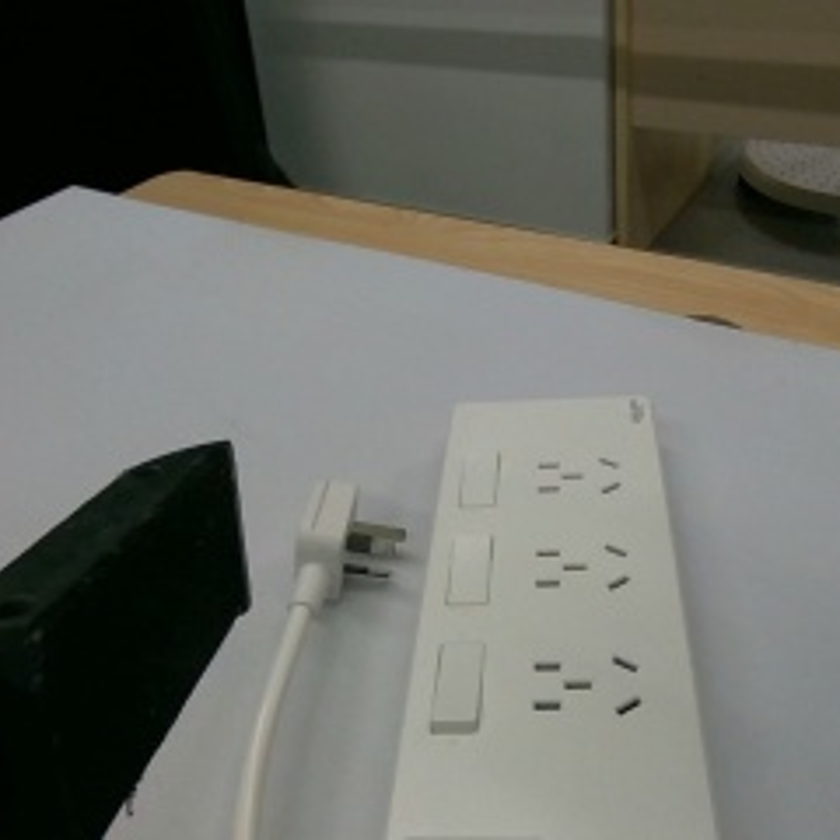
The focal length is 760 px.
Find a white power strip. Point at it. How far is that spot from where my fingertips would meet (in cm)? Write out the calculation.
Where the fingertips would meet: pixel (573, 464), depth ≈ 11.2 cm
White power strip: pixel (554, 743), depth ≈ 21.0 cm
Forward = object depth - fingertip depth = 21.0 - 11.2 = 9.8 cm
Right of the fingertips ≈ 0.3 cm
Down from the fingertips ≈ 8.3 cm
Distance = √(forward² + right² + down²) = √(9.8² + 0.3² + 8.3²) = 12.8 cm
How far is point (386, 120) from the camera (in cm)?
172.5
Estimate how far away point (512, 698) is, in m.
0.222
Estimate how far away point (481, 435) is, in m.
0.313
